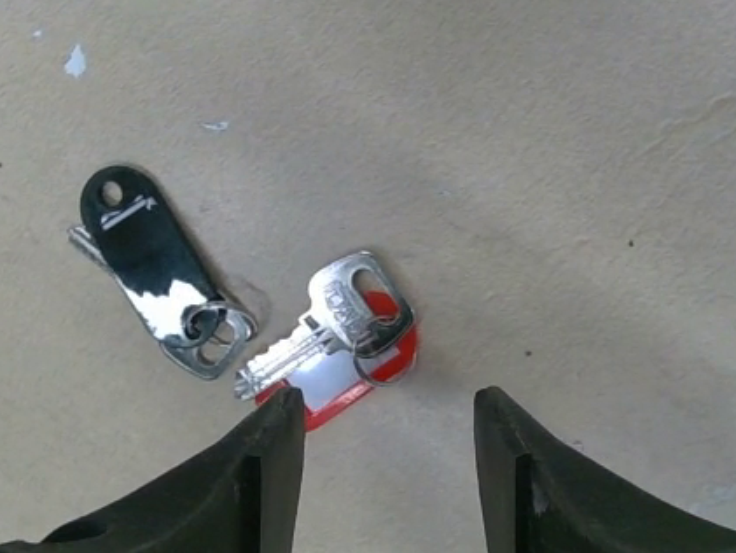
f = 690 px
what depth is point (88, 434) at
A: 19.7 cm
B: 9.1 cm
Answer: A
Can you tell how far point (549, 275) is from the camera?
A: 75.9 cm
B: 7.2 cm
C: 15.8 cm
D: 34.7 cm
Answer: C
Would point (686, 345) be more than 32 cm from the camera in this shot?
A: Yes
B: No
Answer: B
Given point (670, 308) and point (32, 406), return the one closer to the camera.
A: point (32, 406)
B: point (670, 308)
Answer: B
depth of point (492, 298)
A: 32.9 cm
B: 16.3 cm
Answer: B
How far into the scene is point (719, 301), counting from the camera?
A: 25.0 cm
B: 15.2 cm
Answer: B
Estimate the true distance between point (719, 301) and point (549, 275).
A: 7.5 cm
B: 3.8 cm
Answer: B
